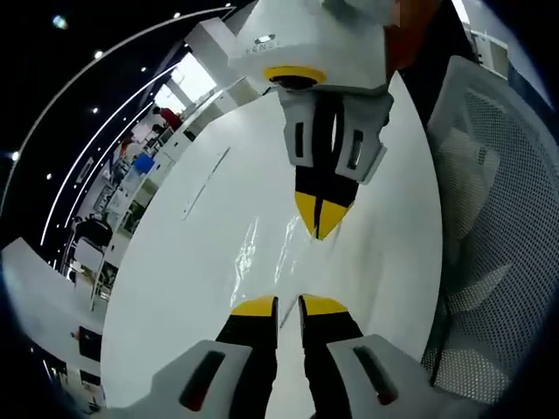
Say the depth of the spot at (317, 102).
4.4 inches
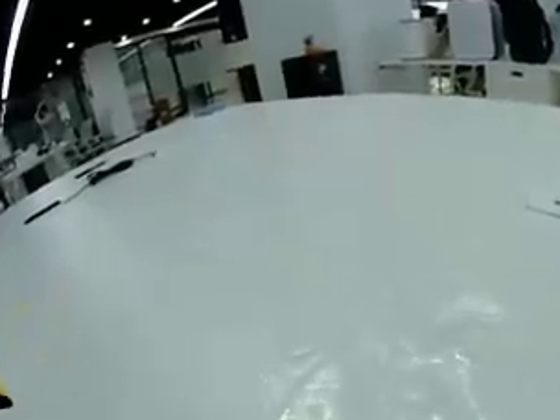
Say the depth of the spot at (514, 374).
7.1 inches
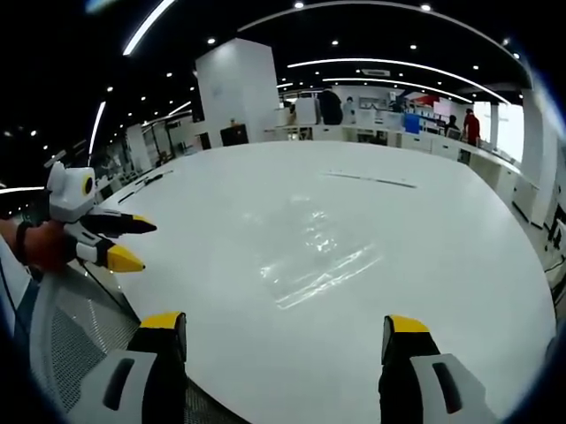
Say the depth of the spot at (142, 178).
43.6 inches
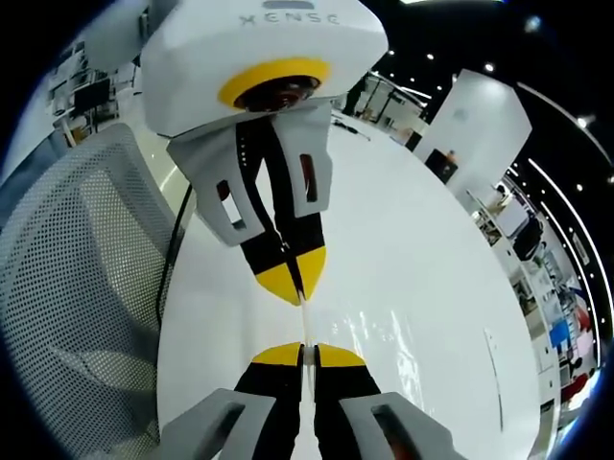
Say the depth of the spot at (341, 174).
19.1 inches
